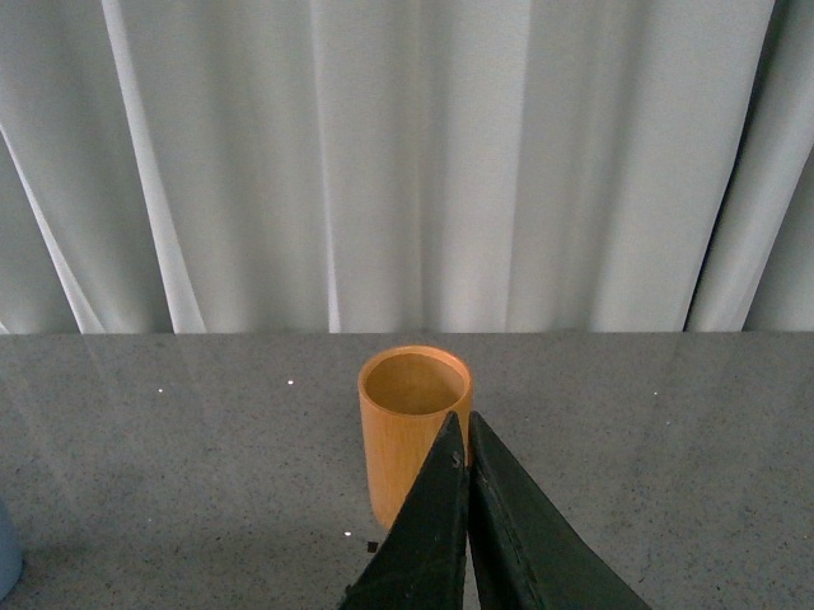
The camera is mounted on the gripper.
[request] How far forward of the tool tip is the cup at pixel (411, 384), along the tool axis in centimeters? Answer in JSON.
[reply] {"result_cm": 24.9}
